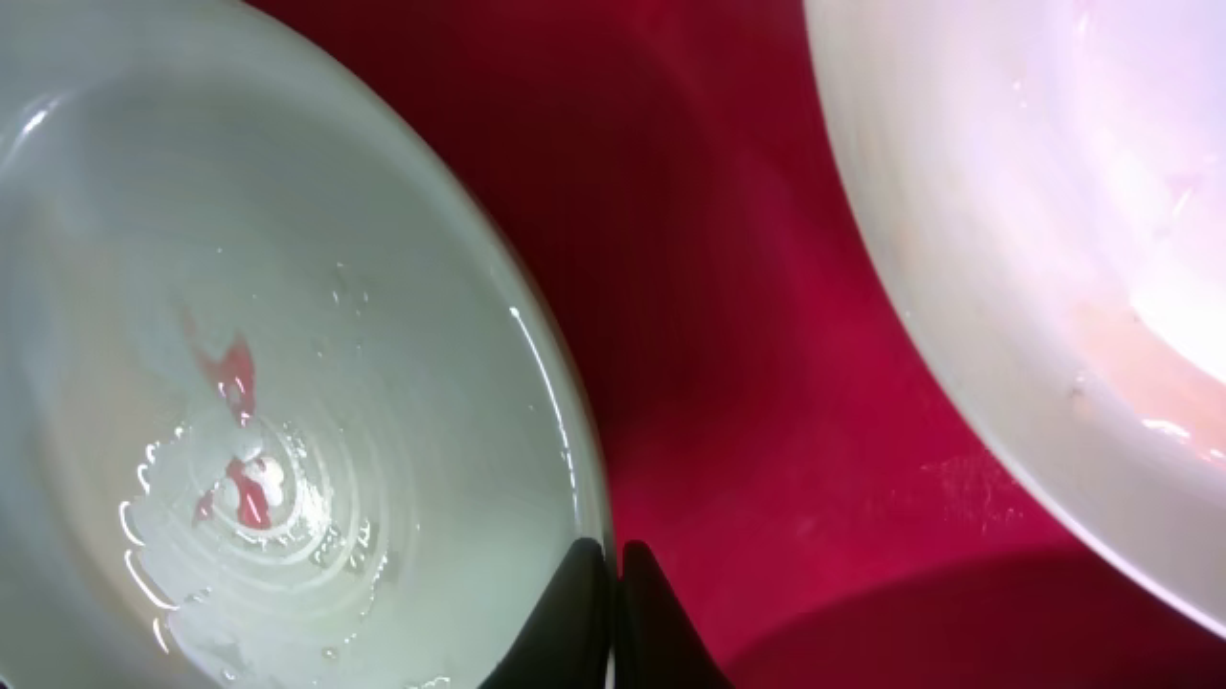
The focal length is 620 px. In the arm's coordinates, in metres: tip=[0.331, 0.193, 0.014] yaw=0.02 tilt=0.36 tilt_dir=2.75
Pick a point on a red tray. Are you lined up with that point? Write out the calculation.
Red tray: at (767, 385)
Spot straight below the gripper: (633, 521)
Gap right in the image ≈ 0.021 m
Gap up in the image ≈ 0.028 m
Image right, in the arm's axes = (cos(yaw), sin(yaw)) = (cos(0.02), sin(0.02)) = (1.000, 0.020)
Image up, in the arm's axes = (-sin(yaw), cos(yaw)) = (-0.020, 1.000)
Move = gap right · image right + gap up · image up = 0.021 · (1.000, 0.020) + 0.028 · (-0.020, 1.000) = (0.020, 0.028) m
Target = tip + move = (0.331, 0.193) + (0.020, 0.028) = (0.351, 0.221) m
Length of the move = √(0.020² + 0.028²) = 0.034 m
Lined up (within 0.02 m)? 0.034 ≥ 0.02, so no
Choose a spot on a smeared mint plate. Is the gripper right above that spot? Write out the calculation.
Smeared mint plate: at (251, 385)
Spot straight below the gripper: (633, 521)
Gap right in the image ≈ -0.080 m
Gap up in the image ≈ 0.017 m
Image right, in the arm's axes = (cos(yaw), sin(yaw)) = (cos(0.02), sin(0.02)) = (1.000, 0.020)
Image up, in the arm's axes = (-sin(yaw), cos(yaw)) = (-0.020, 1.000)
Move = gap right · image right + gap up · image up = -0.080 · (1.000, 0.020) + 0.017 · (-0.020, 1.000) = (-0.080, 0.015) m
Target = tip + move = (0.331, 0.193) + (-0.080, 0.015) = (0.251, 0.208) m
Length of the move = √((-0.080)² + 0.015²) = 0.081 m
Lined up (within 0.02 m)? 0.081 ≥ 0.02, so no
